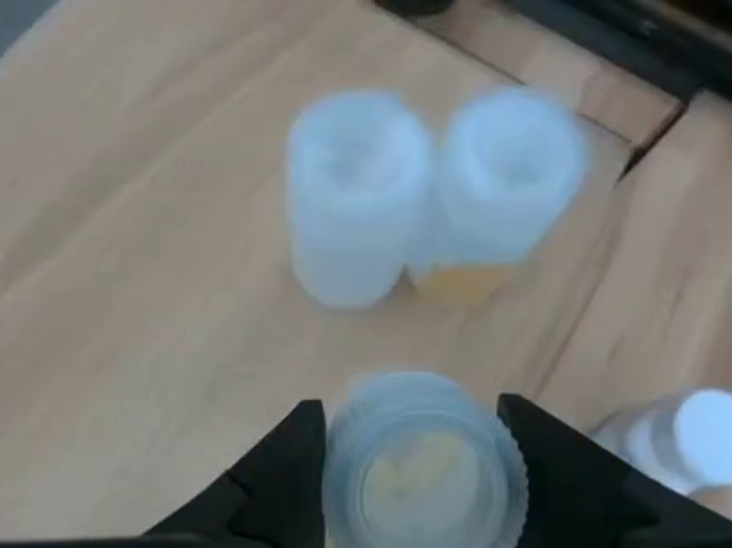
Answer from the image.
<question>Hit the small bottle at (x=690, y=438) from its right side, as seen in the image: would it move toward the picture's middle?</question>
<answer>Yes</answer>
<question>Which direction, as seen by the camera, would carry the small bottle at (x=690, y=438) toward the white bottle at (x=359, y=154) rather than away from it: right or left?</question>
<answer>Left</answer>
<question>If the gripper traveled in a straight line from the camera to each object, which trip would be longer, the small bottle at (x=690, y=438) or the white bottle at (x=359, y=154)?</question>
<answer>The small bottle</answer>
